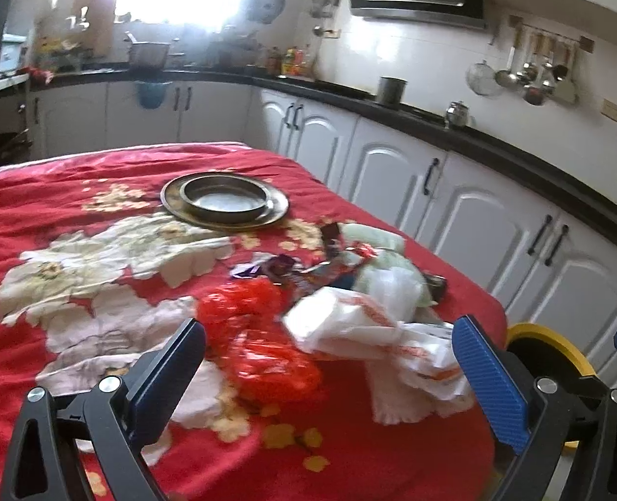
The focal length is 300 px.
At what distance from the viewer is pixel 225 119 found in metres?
1.56

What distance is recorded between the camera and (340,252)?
0.30m

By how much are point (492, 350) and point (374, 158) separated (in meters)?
1.06

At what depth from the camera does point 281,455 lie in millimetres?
170

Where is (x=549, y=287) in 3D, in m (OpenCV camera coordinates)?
(0.679, 0.112, 0.649)

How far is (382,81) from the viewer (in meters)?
1.26

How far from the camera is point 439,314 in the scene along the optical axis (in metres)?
0.34

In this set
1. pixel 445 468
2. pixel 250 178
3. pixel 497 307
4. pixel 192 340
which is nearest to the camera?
pixel 192 340

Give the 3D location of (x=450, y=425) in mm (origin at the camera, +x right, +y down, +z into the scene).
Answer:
(122, 156, 212)

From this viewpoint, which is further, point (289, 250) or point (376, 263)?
point (289, 250)

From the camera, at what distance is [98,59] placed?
3.983ft

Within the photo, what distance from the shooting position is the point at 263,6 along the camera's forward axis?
1.67 m

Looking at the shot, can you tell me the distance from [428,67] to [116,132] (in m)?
1.64

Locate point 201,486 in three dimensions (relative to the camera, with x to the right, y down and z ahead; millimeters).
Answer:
(-67, 143, 133)

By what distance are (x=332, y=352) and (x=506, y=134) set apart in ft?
4.56

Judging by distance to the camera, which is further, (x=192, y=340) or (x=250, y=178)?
(x=250, y=178)

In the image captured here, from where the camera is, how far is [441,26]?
3.749ft

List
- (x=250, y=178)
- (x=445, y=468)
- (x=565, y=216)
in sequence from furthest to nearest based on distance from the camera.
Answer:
(x=565, y=216), (x=250, y=178), (x=445, y=468)

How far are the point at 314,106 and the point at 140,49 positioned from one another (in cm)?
97.1

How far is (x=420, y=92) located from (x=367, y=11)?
2.141 ft

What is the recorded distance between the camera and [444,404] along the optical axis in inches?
7.75

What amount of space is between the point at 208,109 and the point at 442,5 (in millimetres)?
1358

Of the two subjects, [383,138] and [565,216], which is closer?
[565,216]
